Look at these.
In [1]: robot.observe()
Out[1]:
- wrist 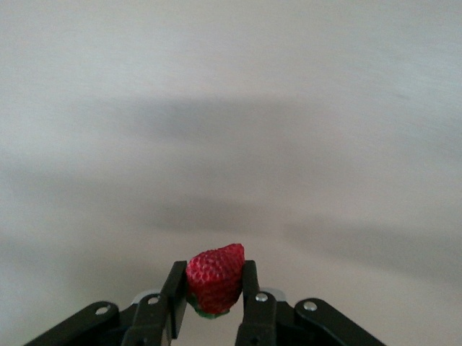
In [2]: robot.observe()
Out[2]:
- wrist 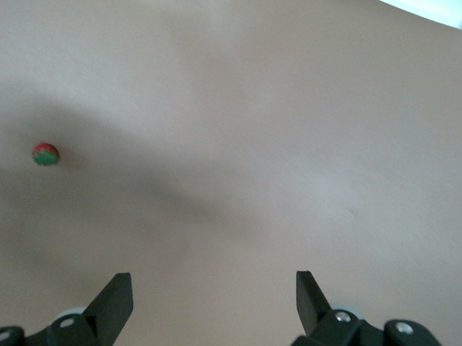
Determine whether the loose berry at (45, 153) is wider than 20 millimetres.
Yep.
